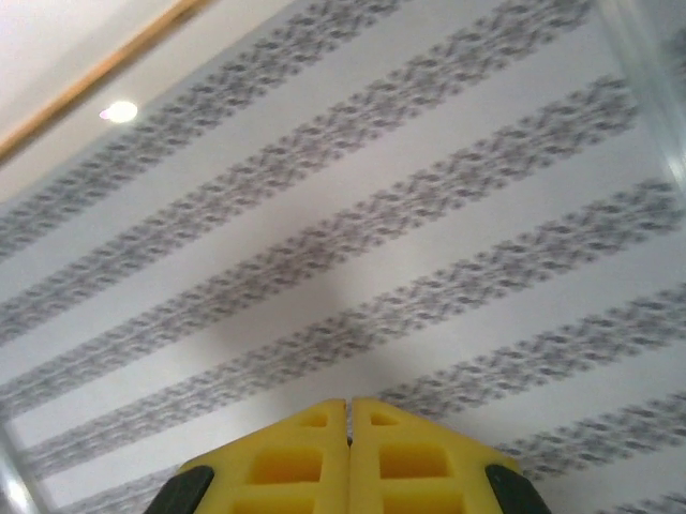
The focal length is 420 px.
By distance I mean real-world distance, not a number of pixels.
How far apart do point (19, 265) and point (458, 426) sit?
806 mm

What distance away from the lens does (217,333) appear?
69.0 centimetres

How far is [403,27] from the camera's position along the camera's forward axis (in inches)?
21.48

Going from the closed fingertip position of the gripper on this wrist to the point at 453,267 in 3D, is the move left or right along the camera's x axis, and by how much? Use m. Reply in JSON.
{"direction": "right", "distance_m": 0.152}

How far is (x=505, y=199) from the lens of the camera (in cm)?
55.0

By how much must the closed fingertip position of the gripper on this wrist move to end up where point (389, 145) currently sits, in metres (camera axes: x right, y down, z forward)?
(0.063, -0.194, 0.482)

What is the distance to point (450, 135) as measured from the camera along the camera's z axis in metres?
0.554

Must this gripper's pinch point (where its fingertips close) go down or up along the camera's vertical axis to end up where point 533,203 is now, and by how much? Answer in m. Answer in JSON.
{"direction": "up", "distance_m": 0.110}

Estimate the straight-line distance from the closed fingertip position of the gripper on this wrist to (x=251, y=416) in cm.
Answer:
66.3

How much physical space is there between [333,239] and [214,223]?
0.634 feet

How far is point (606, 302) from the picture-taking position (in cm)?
53.8

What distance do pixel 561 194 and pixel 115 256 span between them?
69.1 centimetres

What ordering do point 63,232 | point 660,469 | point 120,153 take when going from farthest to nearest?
point 63,232, point 120,153, point 660,469

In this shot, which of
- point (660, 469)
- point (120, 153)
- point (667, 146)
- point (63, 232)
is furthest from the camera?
point (63, 232)

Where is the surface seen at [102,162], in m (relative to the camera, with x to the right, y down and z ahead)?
(-0.396, -0.164, 0.688)

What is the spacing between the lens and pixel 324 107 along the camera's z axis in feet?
1.932

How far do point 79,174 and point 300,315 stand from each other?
444 millimetres

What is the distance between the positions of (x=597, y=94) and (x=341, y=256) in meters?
0.383

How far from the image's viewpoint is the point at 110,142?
0.679 meters

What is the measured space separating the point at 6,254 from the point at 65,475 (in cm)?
44.1

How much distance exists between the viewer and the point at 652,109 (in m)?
0.492

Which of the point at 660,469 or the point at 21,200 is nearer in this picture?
the point at 660,469

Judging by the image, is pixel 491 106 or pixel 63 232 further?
pixel 63 232

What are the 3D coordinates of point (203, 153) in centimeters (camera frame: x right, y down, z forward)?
(-21.5, -16.6, 64.4)

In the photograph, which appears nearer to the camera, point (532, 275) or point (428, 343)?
point (532, 275)

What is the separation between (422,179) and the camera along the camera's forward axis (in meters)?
0.572

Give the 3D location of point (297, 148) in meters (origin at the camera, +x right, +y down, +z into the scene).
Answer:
(-0.066, -0.163, 0.608)
